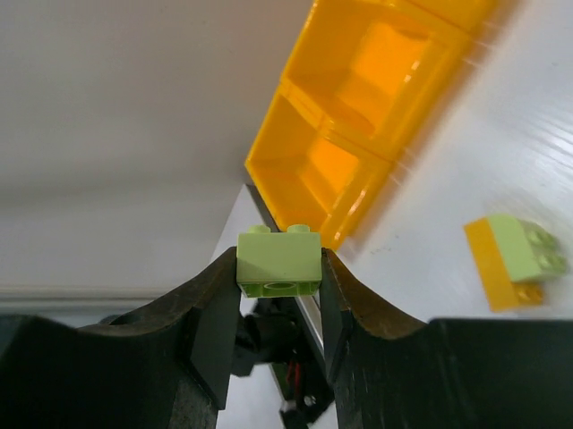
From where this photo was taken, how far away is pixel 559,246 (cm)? 23.1 centimeters.
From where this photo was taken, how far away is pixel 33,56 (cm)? 42.2 centimeters.
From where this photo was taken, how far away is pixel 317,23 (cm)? 39.6 centimeters.
